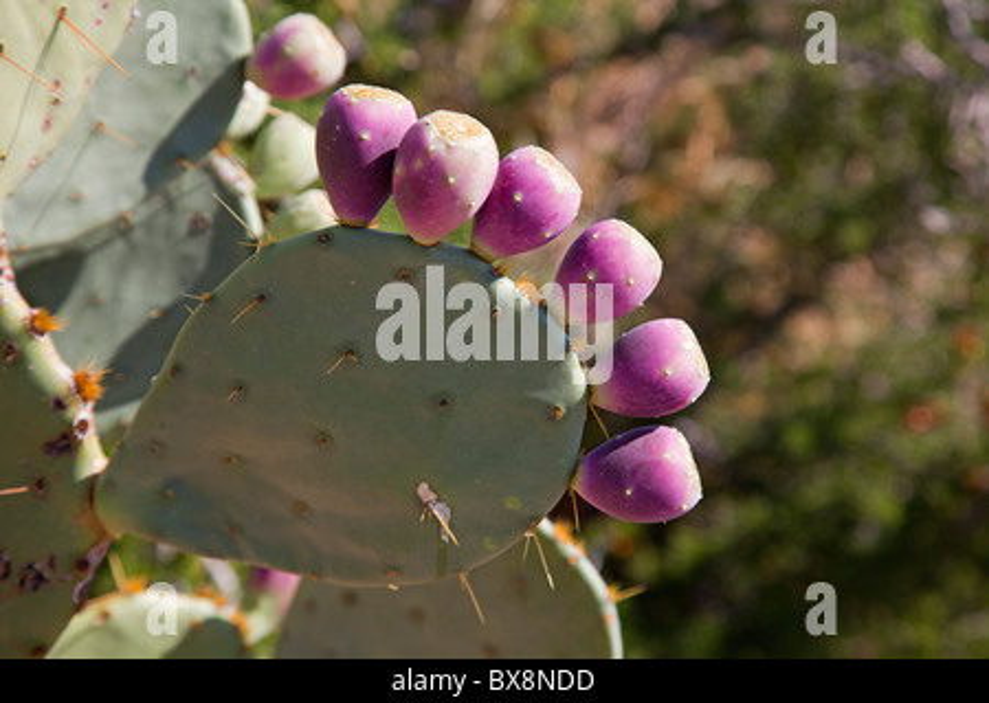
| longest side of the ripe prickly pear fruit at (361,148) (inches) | 2 |
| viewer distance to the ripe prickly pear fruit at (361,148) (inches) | 29 |
